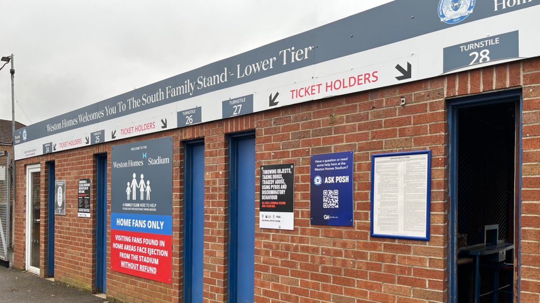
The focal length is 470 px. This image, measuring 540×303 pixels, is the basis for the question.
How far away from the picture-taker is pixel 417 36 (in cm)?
397

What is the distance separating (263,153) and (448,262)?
2.39 meters

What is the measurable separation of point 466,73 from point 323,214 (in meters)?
1.88

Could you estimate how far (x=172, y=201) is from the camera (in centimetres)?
678

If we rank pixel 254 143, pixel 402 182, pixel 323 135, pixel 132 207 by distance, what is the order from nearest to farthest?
pixel 402 182 → pixel 323 135 → pixel 254 143 → pixel 132 207

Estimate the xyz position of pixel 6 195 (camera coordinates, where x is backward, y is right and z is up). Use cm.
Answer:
(-1212, -675, -114)

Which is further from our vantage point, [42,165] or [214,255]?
[42,165]

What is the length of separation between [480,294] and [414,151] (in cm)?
289

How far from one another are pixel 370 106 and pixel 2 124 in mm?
35880

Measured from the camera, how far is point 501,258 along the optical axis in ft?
18.9

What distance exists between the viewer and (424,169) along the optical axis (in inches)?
153

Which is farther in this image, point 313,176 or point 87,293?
point 87,293

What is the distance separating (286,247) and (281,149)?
106 centimetres

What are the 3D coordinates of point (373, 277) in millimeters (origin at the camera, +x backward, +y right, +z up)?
(-4215, 920, -1121)

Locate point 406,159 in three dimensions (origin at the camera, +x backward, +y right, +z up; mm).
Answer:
(-4012, 1154, -71)

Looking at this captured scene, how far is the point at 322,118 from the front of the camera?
4.77 metres

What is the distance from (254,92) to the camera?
555 cm

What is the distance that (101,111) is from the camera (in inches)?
337

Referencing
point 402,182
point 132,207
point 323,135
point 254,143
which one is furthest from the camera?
point 132,207

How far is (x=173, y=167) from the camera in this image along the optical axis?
6789 millimetres

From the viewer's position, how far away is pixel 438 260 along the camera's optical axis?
374cm

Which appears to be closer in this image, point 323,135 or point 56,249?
point 323,135

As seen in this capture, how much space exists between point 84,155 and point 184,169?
3292mm
